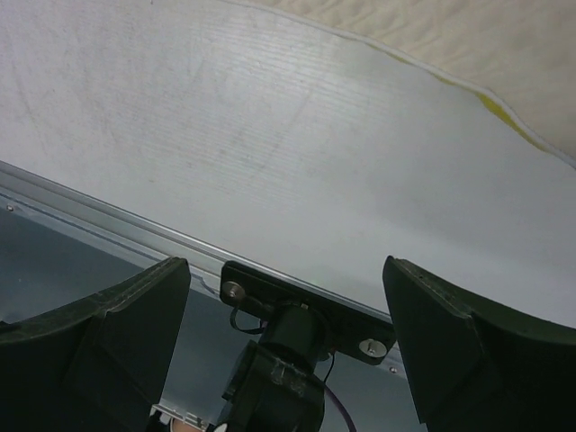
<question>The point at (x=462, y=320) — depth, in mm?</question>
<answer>82 mm</answer>
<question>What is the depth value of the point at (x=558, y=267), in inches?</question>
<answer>10.1 in</answer>
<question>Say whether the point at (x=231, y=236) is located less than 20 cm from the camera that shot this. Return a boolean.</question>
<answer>False</answer>
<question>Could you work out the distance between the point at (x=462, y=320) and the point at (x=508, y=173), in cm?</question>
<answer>18.9 cm</answer>
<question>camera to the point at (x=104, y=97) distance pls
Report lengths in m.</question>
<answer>0.312 m</answer>
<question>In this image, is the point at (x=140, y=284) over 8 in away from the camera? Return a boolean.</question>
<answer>False</answer>
